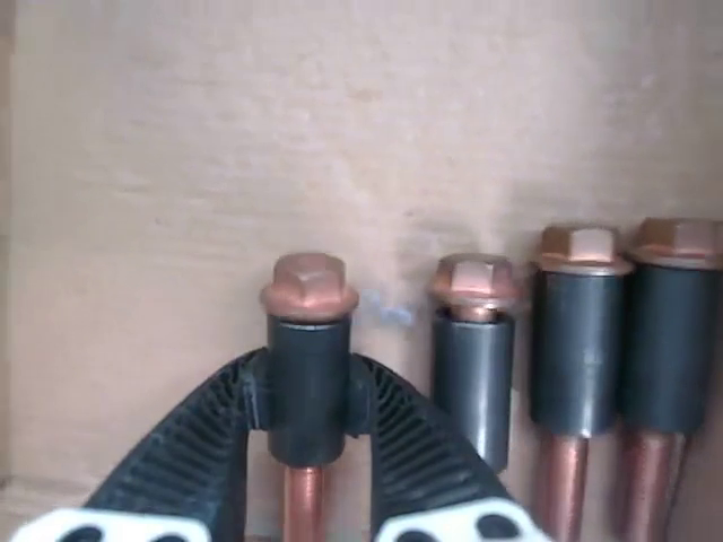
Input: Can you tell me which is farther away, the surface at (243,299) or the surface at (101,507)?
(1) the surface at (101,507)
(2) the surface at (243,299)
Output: 2
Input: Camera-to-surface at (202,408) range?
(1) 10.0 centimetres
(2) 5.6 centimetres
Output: 1
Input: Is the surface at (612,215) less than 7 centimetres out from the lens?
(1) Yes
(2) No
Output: 2
